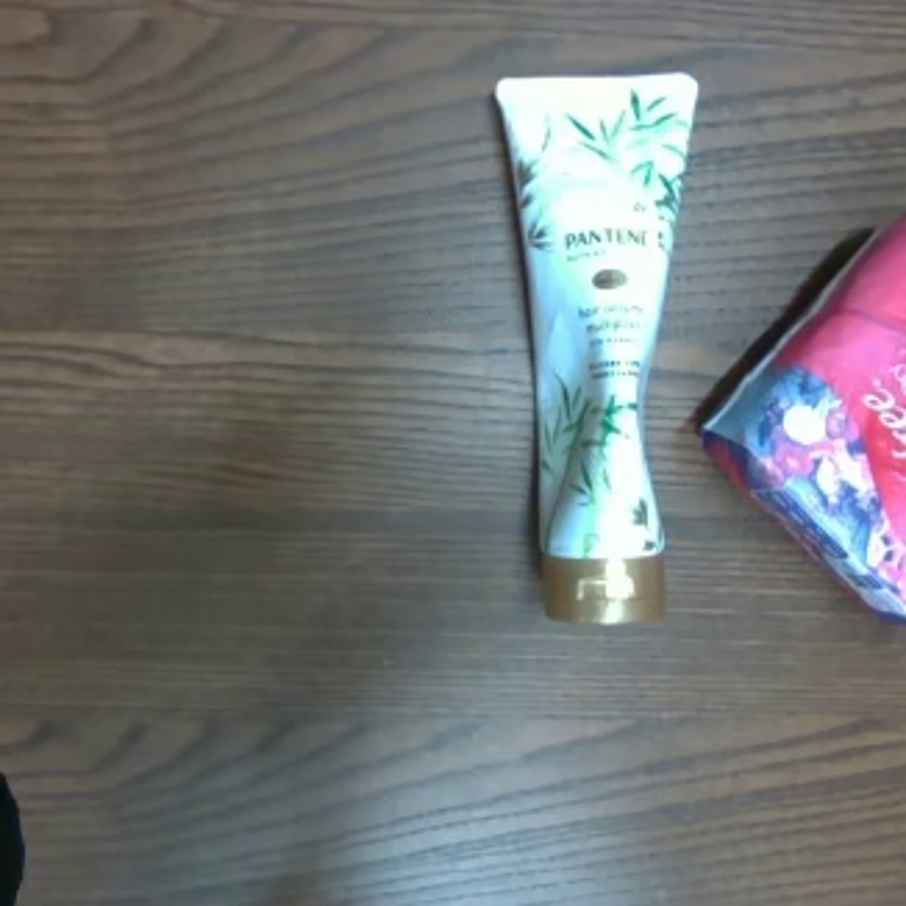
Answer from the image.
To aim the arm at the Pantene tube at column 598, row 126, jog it 48 millimetres to the right and 50 millimetres up.
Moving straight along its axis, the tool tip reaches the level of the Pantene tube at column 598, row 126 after 302 millimetres.
